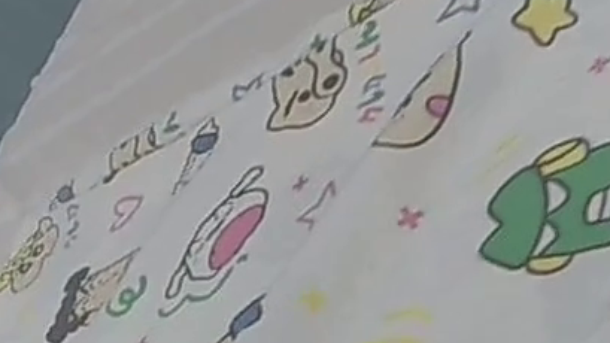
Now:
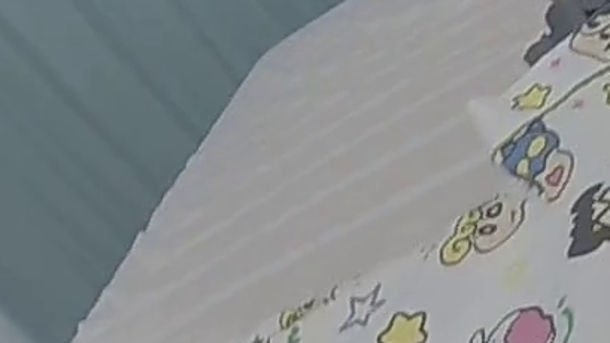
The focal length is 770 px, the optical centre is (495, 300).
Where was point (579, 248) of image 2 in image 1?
out of view
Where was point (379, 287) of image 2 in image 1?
out of view
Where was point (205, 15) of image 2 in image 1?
out of view
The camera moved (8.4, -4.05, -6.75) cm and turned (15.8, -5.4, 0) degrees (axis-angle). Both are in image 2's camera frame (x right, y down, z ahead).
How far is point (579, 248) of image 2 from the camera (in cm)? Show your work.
Same point in image 1: out of view, so can't triangulate
Depth ≈ 30.0 cm
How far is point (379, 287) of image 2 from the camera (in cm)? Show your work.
Same point in image 1: out of view, so can't triangulate
Depth ≈ 38.6 cm
